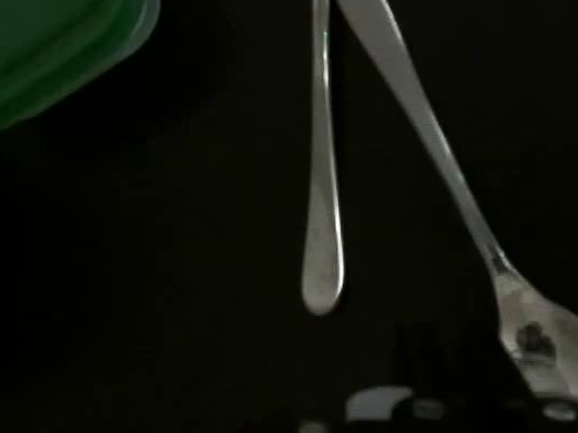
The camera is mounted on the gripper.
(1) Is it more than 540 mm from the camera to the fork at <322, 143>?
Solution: No.
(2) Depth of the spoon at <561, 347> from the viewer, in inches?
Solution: About 9 in.
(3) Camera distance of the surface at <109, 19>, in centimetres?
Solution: About 26 cm.
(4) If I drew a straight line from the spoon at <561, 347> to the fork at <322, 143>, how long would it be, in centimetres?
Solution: About 10 cm.
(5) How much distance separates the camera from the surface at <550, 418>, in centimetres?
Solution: About 12 cm.
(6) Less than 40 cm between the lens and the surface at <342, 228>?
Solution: Yes.
